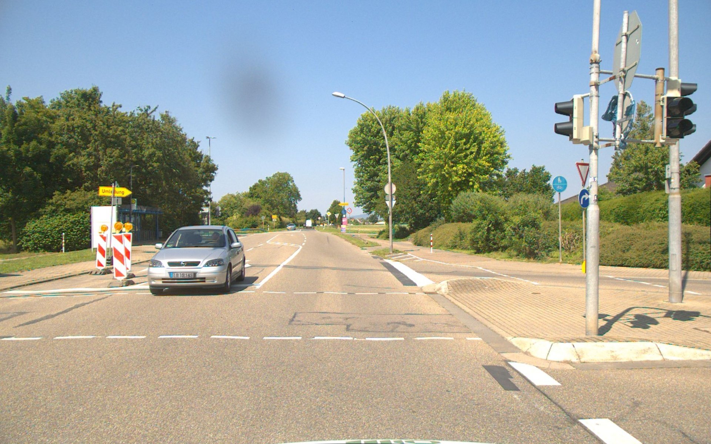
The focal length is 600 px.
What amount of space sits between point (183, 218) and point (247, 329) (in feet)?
205

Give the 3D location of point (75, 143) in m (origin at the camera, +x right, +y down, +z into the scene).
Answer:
(-19.17, -4.77, 40.15)

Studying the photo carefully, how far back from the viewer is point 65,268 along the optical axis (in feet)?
69.3

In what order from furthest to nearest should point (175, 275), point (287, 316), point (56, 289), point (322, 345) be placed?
point (56, 289) > point (175, 275) > point (287, 316) > point (322, 345)

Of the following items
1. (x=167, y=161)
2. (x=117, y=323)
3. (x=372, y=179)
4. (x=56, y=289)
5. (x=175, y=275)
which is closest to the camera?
(x=117, y=323)

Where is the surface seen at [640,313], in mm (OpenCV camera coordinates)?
(4688, 1529, 10049)

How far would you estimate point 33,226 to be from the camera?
37326mm

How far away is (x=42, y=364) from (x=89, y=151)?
37.2 metres

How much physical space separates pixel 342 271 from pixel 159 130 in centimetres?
3712

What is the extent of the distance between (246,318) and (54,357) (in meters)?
3.24

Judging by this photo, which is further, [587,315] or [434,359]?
[587,315]

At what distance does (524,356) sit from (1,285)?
14357 mm

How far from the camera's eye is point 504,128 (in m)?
55.4

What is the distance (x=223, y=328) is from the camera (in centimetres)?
853

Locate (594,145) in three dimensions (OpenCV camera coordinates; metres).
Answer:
(3.04, -0.91, 7.80)

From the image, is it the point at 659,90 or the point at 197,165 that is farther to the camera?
the point at 197,165

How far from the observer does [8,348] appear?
7.20 meters

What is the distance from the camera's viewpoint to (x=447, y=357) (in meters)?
6.86

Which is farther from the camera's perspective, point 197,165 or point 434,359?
point 197,165

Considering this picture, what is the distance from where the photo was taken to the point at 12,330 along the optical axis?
8435mm

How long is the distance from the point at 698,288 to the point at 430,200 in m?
44.1

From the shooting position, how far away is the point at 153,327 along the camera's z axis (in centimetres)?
864

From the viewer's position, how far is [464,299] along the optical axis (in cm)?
1203
